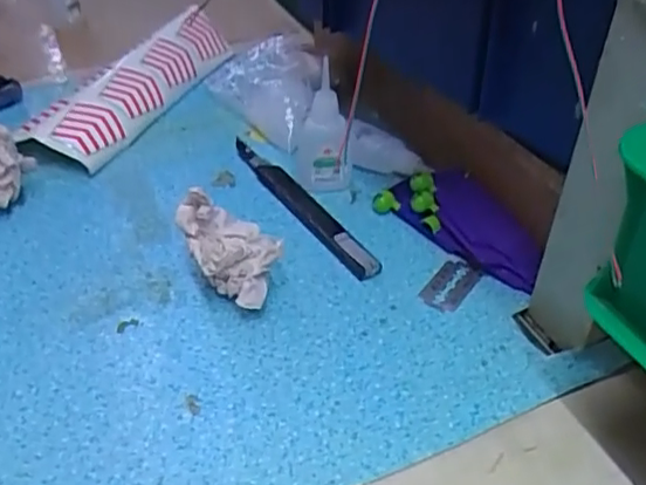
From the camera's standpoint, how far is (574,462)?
298mm

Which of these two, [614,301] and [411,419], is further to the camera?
[411,419]

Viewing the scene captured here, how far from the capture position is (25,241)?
0.408 meters

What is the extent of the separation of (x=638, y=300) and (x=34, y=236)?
1.081ft

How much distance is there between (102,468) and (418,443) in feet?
0.449

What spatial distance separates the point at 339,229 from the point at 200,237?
8.3 cm

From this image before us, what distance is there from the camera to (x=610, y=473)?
0.294m

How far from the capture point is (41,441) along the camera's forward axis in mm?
303

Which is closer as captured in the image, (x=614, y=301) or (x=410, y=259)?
(x=614, y=301)

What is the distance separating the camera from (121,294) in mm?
372

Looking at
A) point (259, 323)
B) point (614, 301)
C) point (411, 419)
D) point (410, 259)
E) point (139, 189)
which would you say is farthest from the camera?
point (139, 189)

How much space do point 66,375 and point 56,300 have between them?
0.054m

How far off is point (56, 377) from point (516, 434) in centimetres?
21.7

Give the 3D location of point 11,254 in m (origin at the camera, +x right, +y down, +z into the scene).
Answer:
(-0.181, 0.007, 0.399)

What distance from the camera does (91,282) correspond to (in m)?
0.379

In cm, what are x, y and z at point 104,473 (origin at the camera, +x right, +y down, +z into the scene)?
(-9.2, 9.8, 29.2)

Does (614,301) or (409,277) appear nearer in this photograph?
(614,301)

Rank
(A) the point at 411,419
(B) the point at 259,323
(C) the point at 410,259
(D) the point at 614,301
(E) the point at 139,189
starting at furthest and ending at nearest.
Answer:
(E) the point at 139,189 → (C) the point at 410,259 → (B) the point at 259,323 → (A) the point at 411,419 → (D) the point at 614,301

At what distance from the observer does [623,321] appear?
0.266m

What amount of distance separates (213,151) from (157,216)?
78 mm

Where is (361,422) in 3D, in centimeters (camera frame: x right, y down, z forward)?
(1.7, 8.2, 31.3)

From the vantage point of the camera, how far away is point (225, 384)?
12.93 inches

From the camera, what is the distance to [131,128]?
496 millimetres
